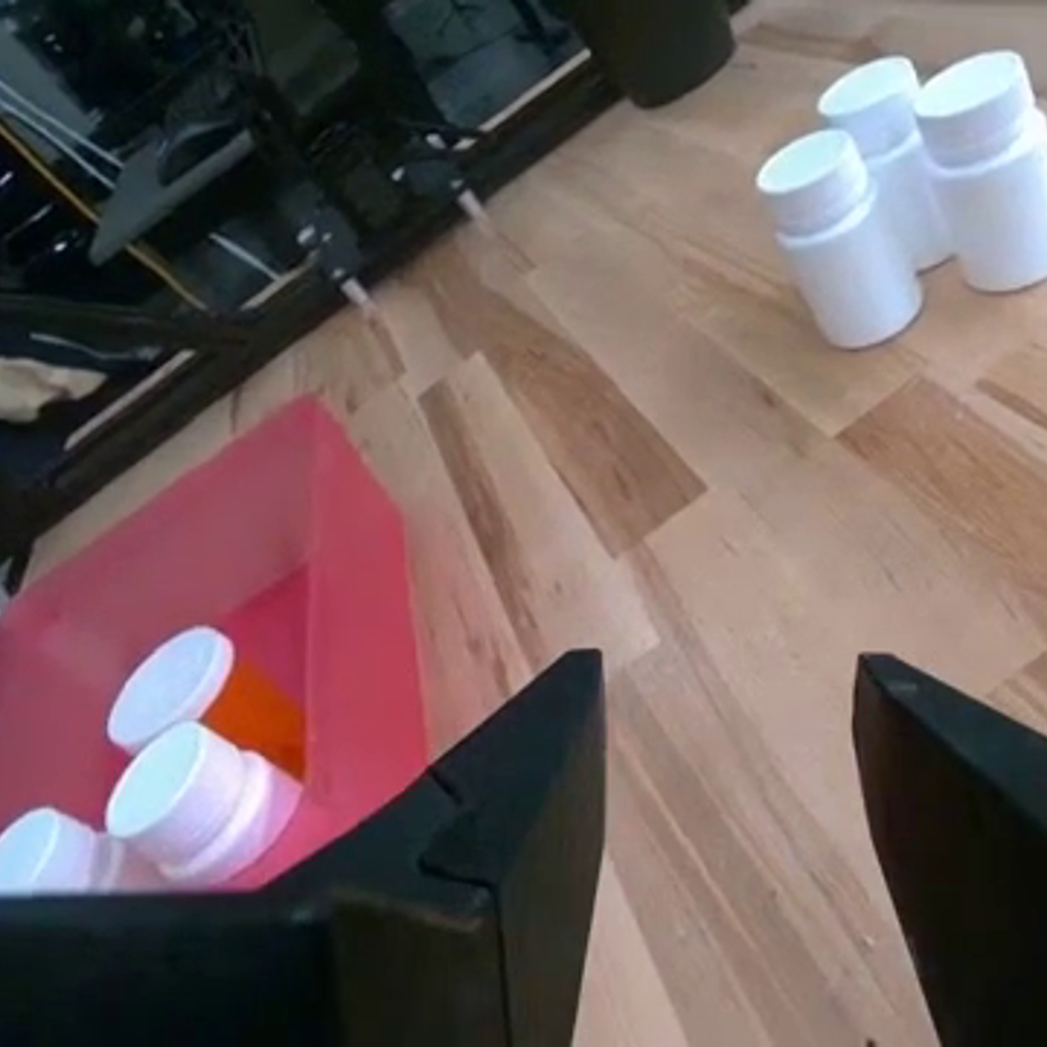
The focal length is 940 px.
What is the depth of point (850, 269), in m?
0.336
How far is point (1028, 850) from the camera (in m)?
0.065
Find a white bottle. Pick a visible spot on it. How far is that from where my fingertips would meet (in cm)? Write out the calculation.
Where the fingertips would meet: pixel (742, 682), depth ≈ 10.9 cm
White bottle: pixel (1001, 193), depth ≈ 31.0 cm
Forward = object depth - fingertip depth = 31.0 - 10.9 = 20.1 cm
Right of the fingertips ≈ 10.6 cm
Down from the fingertips ≈ -12.8 cm
Straight-line distance = √(forward² + right² + down²) = √(20.1² + 10.6² + (-12.8)²) = 26.1 cm
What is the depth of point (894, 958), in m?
0.207
